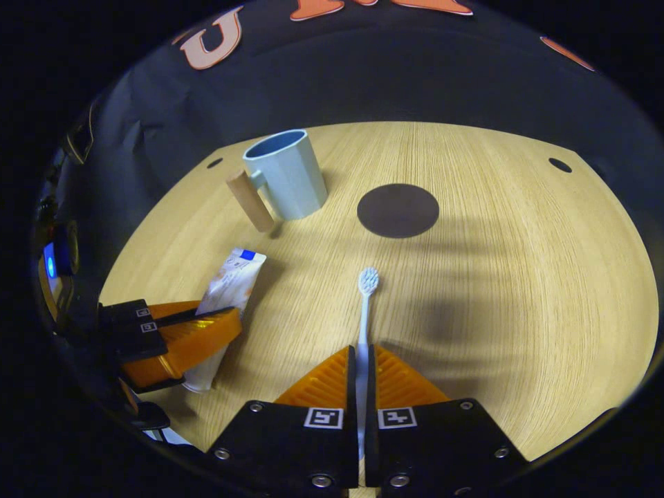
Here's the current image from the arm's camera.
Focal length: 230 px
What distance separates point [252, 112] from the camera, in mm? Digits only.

461

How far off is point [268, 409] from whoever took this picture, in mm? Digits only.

64

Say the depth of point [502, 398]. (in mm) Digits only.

91

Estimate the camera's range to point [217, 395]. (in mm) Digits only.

148

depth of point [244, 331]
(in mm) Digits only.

188

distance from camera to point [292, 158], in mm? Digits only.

197

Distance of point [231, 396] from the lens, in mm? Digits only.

146

